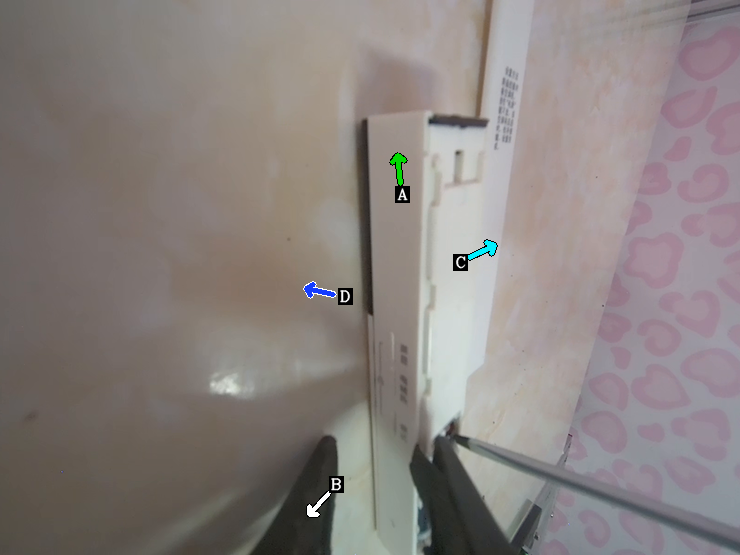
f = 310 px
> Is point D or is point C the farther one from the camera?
point C
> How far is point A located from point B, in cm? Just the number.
7.5
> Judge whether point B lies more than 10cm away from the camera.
no
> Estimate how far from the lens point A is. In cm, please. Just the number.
7.2
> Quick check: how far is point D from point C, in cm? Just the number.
9.8
